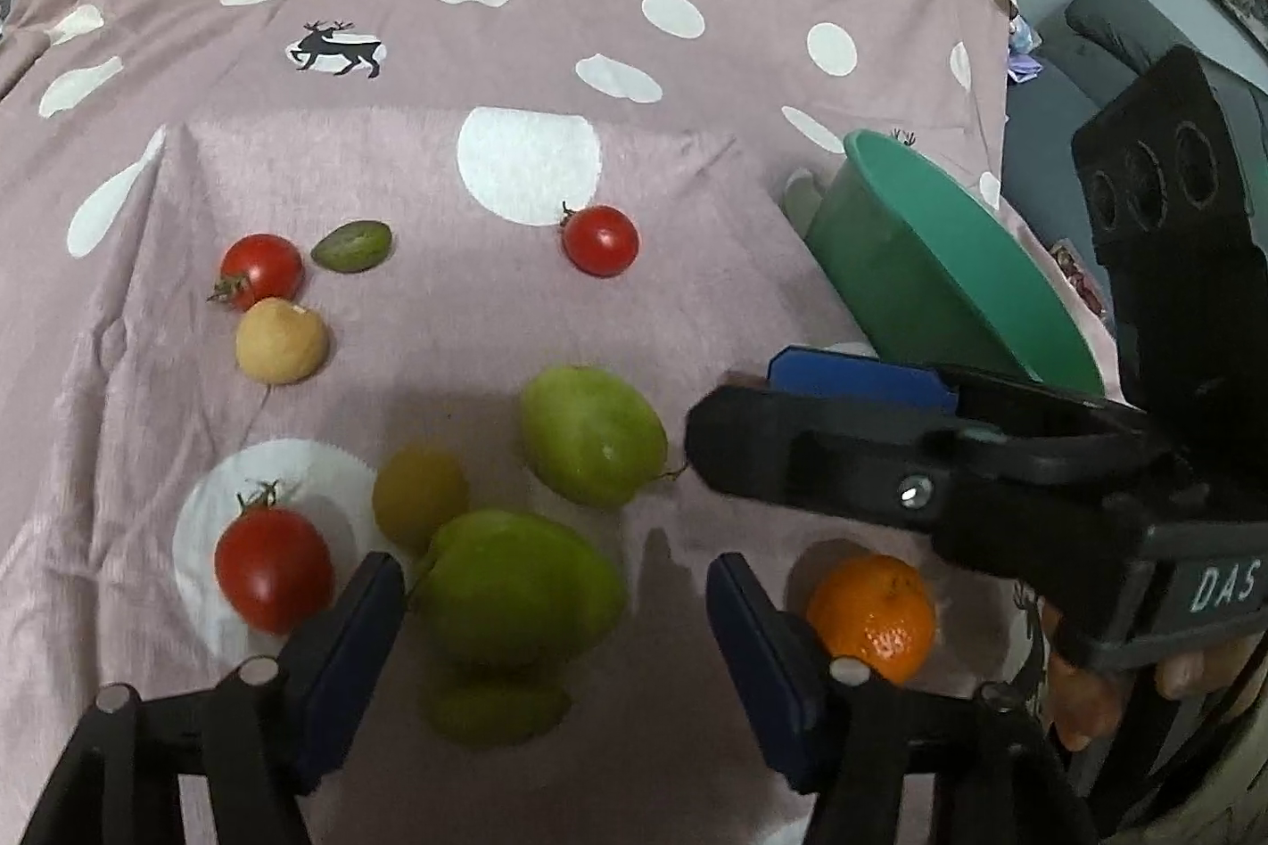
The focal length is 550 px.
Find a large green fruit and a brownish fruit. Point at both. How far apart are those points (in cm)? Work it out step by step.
Large green fruit: at (518, 598), depth ≈ 11.0 cm
Brownish fruit: at (420, 496), depth ≈ 13.3 cm
Offset across the image ≈ 3.2 cm
Depth offset = 13.3 - 11.0 = 2.3 cm
Distance = √(offset across the image² + depth offset²) = √(3.2² + 2.3²) = 3.9 cm
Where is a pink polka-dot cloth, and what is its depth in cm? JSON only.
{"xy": [420, 135], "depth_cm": 20.5}
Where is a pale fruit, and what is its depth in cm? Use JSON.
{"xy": [282, 344], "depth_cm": 14.2}
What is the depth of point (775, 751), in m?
0.066
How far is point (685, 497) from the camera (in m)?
0.176
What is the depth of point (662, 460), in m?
0.154
